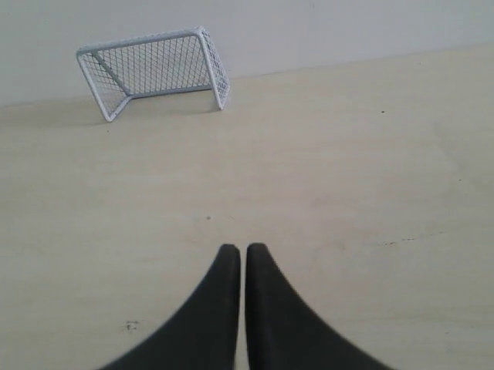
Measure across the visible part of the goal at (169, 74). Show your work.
Real span ≈ 21.9 cm
Endpoints: (90, 87), (222, 66)
Span in the image = √((222 - 90)² + (87 - 66)²) = 134 px
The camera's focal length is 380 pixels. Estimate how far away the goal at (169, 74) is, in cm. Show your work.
Depth = focal length · real span / span in the image = 380 · 21.9 / 134 = 62.1 cm
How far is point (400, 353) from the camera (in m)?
0.259
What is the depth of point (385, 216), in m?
0.361
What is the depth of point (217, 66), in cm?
61.7
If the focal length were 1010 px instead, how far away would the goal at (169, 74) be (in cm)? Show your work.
Depth = focal length · real span / span in the image = 1010 · 21.9 / 134 = 165.1 cm
